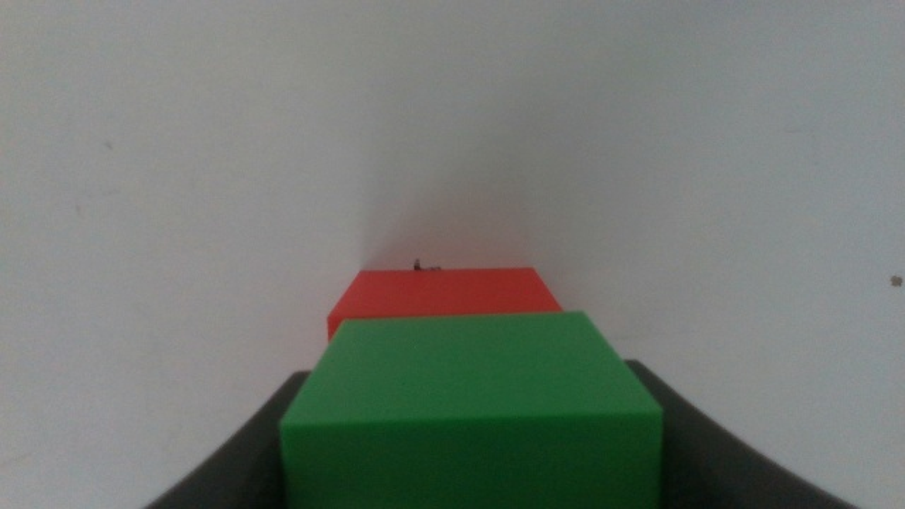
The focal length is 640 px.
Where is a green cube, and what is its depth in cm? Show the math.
Pixel: (474, 412)
Edges: (287, 410), (661, 410)
Apparent size = 661 − 287 = 374 px
Real size ≈ 5.4 cm
Depth = focal length × real size ÷ apparent size = 640 × 5.4 ÷ 374 = 9.2 cm
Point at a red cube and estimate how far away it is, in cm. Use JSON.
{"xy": [441, 299], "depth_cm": 15.5}
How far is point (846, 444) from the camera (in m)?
0.191
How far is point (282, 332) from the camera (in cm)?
18.1
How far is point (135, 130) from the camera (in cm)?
17.1
